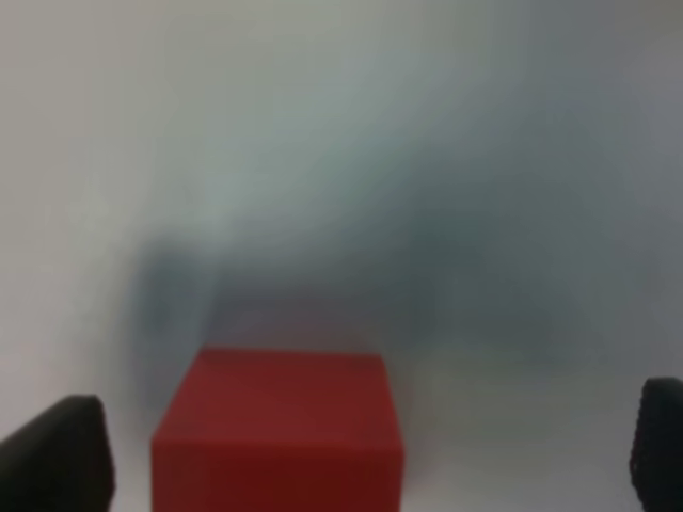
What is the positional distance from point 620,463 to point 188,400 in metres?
0.098

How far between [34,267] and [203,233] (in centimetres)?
3.6

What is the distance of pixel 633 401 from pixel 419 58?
88 mm

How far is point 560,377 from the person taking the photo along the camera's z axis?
0.142 metres

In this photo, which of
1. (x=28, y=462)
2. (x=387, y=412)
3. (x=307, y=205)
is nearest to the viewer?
(x=28, y=462)

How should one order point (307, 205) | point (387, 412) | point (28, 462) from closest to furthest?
point (28, 462), point (387, 412), point (307, 205)

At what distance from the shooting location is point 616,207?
13.6 cm

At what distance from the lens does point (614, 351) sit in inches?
5.56

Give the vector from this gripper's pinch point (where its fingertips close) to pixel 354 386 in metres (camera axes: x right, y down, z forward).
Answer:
(-0.002, -0.006, 0.004)

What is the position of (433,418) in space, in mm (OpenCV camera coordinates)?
(21, 35, 143)

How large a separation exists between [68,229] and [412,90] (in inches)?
3.00

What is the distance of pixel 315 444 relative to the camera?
0.329ft

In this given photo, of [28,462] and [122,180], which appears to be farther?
[122,180]

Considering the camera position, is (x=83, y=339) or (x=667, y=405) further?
(x=83, y=339)

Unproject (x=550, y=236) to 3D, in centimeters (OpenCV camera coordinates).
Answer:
(4.5, -0.5, 13.6)

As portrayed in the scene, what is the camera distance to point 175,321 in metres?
0.138

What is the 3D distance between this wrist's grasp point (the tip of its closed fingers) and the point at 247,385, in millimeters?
23

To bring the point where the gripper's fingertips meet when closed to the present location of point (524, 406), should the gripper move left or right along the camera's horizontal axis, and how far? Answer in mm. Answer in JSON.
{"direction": "right", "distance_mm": 36}

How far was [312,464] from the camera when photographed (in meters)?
0.100

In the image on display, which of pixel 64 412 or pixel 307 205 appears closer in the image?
pixel 64 412

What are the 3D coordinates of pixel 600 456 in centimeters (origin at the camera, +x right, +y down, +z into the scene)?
(5.9, 4.4, 14.6)

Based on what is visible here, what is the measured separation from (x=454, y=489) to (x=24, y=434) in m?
0.091

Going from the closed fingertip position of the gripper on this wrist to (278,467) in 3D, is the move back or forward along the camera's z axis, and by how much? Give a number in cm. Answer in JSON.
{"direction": "back", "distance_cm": 2.0}

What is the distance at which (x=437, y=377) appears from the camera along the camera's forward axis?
14.2cm

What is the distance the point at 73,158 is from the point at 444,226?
0.254ft

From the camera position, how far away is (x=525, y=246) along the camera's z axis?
13.7cm

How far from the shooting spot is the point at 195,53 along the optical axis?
0.420ft
